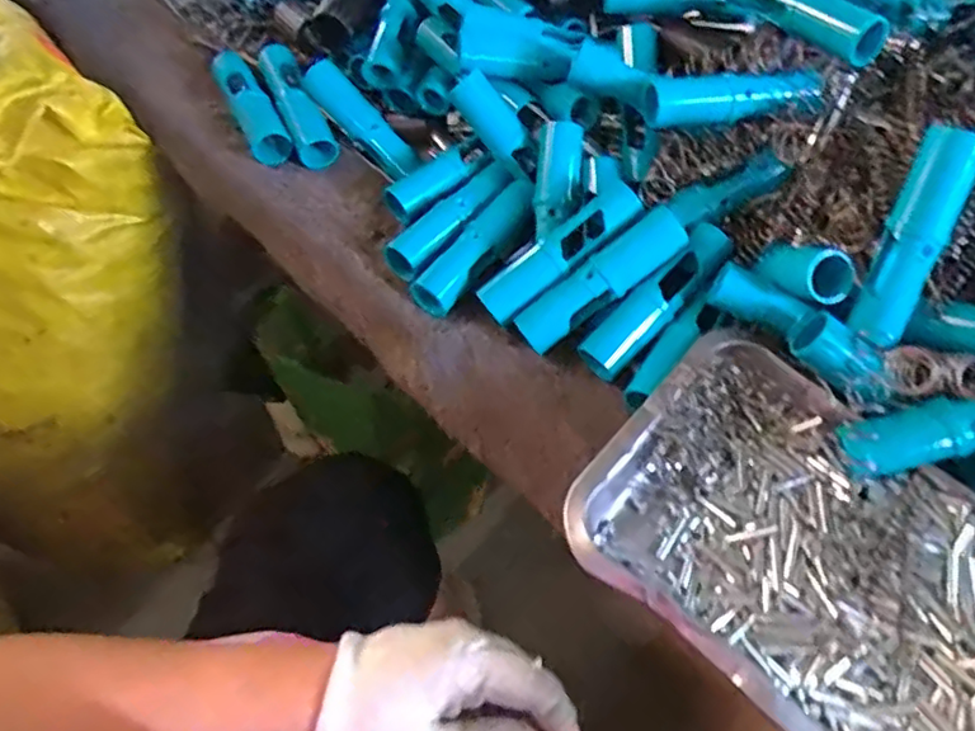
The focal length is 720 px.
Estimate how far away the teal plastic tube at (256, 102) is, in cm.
57.2
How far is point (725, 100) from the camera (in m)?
0.464
